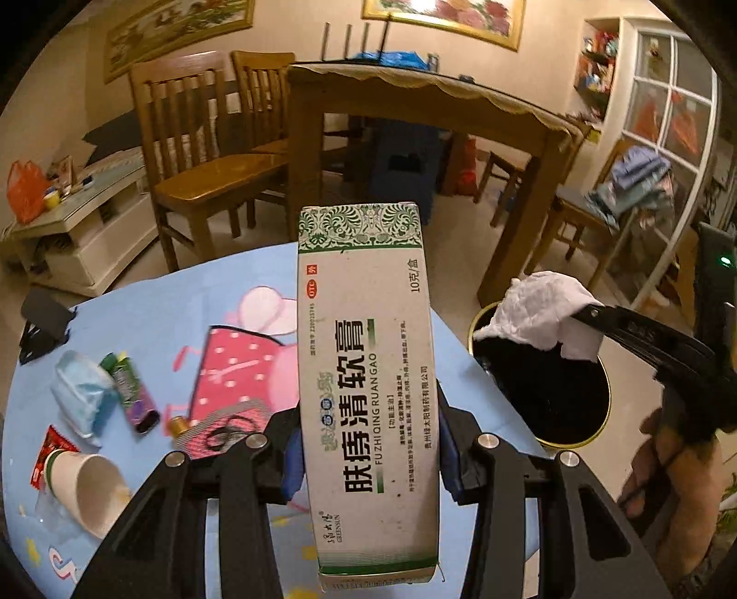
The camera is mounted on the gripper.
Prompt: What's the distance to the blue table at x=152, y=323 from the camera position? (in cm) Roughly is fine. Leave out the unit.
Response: 26

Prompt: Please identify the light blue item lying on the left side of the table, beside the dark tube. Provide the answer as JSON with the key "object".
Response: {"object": "face mask"}

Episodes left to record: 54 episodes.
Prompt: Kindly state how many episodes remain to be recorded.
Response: 54 episodes

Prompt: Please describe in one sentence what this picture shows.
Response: A gripper holds a white and green medicine box above a blue table scattered with small items, while a second, hand-held gripper on the right holds a white tissue over a black-lined bin in a room with wooden furniture.

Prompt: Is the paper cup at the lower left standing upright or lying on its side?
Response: Lying on its side

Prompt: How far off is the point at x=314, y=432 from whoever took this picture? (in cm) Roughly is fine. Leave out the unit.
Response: 9

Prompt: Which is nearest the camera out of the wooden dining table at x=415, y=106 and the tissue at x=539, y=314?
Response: tissue

